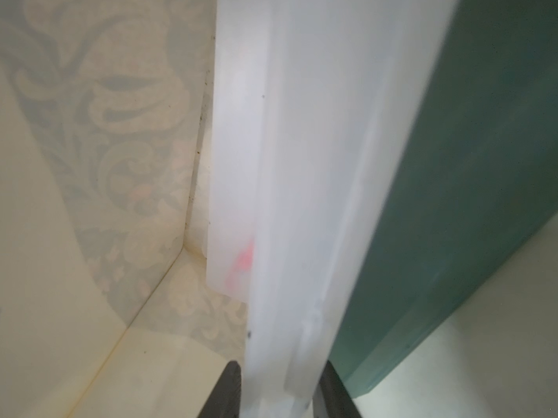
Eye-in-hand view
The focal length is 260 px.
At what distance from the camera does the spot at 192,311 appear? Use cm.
Looks like 20.6 cm.
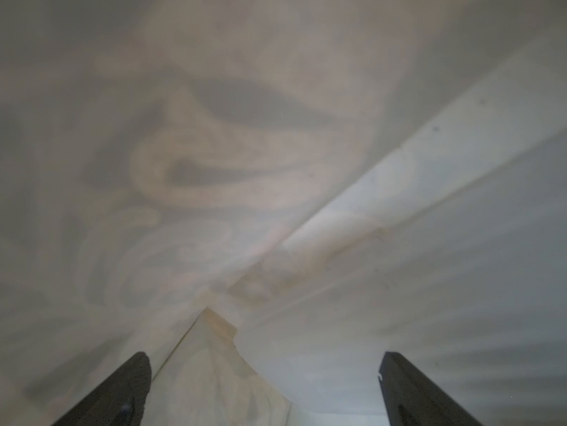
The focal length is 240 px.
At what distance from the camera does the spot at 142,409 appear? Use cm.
Looks like 8.0 cm.
